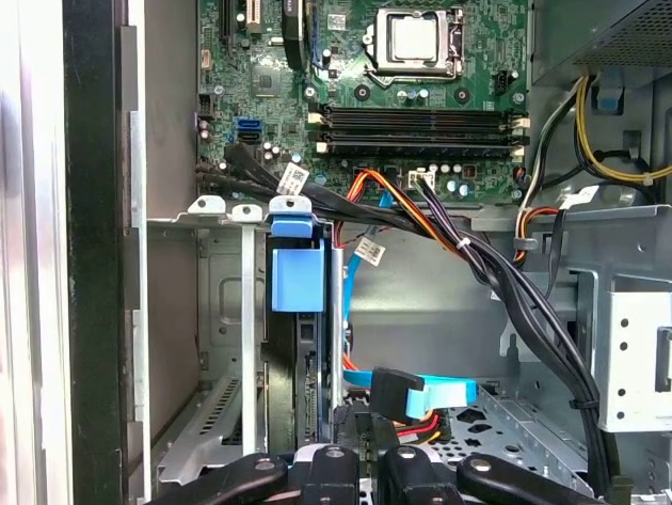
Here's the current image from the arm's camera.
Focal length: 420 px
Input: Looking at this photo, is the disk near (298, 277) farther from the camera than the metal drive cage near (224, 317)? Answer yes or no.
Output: no
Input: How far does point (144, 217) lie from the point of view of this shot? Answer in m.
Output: The camera sees point (144, 217) at a depth of 0.161 meters.
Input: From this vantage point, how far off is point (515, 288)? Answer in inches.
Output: The range from the camera to point (515, 288) is 9.4 inches.
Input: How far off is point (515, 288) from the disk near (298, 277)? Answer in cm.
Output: Taking depth into account, the disk near (298, 277) and point (515, 288) are 13.4 centimeters apart.
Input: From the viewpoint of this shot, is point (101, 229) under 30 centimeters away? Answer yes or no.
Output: yes
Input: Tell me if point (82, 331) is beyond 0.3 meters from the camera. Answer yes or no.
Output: no
